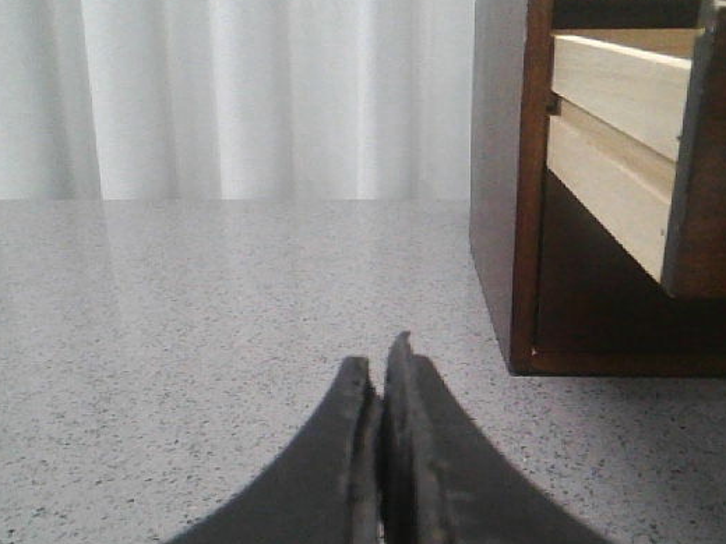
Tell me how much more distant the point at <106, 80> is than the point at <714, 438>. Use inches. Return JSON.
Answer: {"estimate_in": 17.7}
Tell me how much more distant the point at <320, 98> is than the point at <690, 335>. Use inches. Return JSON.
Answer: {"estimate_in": 15.9}
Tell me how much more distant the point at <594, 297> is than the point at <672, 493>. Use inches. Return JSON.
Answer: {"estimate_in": 3.1}
